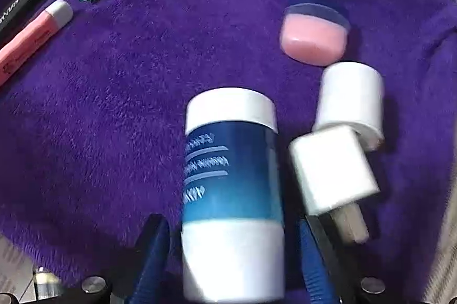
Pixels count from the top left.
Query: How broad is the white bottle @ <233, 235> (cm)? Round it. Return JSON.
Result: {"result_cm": 3}
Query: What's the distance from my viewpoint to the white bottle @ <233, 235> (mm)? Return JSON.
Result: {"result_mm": 96}
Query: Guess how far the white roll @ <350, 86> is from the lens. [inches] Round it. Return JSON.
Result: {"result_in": 5}
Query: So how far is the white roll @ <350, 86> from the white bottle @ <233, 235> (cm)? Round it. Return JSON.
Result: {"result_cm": 8}
